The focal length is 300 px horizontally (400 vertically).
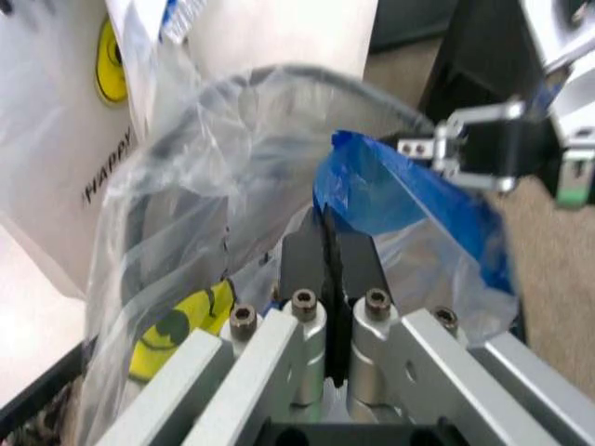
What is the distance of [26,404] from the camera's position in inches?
17.38

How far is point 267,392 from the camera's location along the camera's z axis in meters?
0.065

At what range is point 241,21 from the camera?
1.314 ft

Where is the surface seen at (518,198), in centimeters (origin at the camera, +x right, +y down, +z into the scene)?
(53.2, -4.5, 71.9)

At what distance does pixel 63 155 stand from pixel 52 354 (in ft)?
1.023

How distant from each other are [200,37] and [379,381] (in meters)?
0.377

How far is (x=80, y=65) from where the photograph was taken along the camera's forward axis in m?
0.242

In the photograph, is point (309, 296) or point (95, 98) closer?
point (309, 296)

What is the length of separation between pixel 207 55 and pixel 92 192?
0.630 ft

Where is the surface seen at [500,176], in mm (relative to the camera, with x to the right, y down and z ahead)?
(123, -21, 181)

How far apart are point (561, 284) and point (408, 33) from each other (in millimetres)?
666

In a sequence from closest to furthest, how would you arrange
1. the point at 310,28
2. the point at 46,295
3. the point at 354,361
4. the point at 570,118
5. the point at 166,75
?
1. the point at 354,361
2. the point at 570,118
3. the point at 166,75
4. the point at 46,295
5. the point at 310,28

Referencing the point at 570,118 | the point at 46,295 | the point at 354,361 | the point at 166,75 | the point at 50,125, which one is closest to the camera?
the point at 354,361

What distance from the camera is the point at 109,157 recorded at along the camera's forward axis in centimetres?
29.4

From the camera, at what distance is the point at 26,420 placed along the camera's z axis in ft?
1.481

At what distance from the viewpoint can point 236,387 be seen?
0.207 feet

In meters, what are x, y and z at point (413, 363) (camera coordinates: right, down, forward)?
(0.028, 0.026, 0.073)

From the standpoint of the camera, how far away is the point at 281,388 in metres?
0.073

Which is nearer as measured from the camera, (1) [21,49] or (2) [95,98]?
(1) [21,49]

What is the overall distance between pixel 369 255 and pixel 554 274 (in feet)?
2.401

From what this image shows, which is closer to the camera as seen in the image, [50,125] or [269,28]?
[50,125]

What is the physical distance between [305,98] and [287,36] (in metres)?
0.290

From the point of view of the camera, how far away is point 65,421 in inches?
18.18
